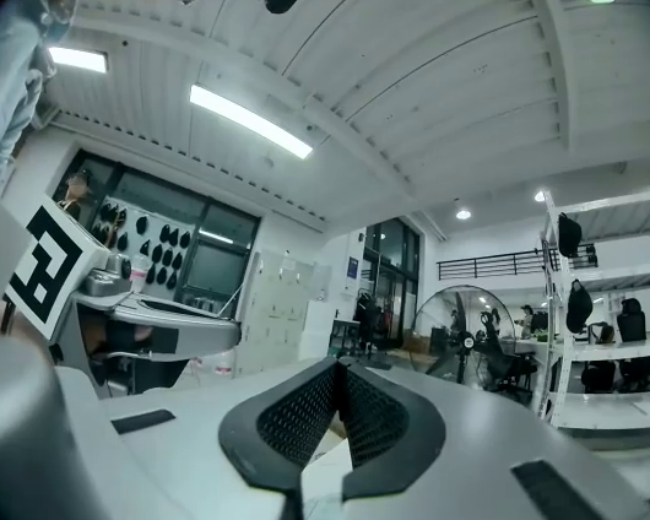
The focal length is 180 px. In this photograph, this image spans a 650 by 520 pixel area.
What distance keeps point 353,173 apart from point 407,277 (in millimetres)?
4751

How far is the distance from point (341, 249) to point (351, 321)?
4.989 feet

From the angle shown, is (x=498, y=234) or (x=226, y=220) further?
(x=498, y=234)

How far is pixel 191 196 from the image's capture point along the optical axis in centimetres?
268.1

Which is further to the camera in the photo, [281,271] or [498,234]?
[498,234]

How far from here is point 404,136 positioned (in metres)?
1.59

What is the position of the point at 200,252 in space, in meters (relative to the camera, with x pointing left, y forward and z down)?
(1.976, 2.674, -0.139)

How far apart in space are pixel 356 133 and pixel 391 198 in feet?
3.73

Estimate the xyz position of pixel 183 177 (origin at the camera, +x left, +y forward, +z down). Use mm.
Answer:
(2185, 2378, -1280)

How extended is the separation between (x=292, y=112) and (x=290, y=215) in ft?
6.08

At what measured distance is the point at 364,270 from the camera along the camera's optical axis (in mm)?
4796

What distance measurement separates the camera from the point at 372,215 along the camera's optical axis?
2792 mm

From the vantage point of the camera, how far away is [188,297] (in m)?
2.45

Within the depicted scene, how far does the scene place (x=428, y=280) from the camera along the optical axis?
628.3 cm

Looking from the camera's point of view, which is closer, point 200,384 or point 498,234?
point 200,384

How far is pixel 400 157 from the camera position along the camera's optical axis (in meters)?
1.87

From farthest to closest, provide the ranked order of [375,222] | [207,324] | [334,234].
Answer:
[334,234]
[375,222]
[207,324]

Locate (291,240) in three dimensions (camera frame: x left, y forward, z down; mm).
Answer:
(601, 3276, -338)

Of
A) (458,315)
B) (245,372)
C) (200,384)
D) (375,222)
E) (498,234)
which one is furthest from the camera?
(498,234)

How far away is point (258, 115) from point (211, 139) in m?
1.19

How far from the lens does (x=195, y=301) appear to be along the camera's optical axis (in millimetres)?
2498

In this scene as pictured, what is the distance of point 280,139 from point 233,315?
2.60 m

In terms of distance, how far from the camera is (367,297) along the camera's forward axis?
160.51 inches
